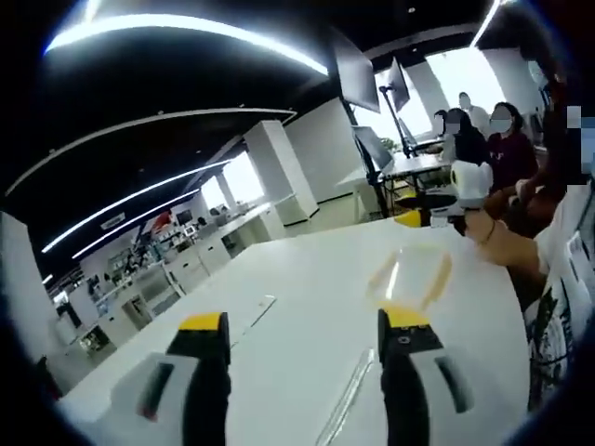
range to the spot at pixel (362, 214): 3.06 meters
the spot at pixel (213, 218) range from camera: 4.38 meters
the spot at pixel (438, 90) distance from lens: 2.99 meters
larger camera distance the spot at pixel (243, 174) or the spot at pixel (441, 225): the spot at pixel (243, 174)
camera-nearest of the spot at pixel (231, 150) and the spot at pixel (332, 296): the spot at pixel (332, 296)
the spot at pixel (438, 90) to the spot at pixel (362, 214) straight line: 3.76 meters
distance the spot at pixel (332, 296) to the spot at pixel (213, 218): 4.52 meters
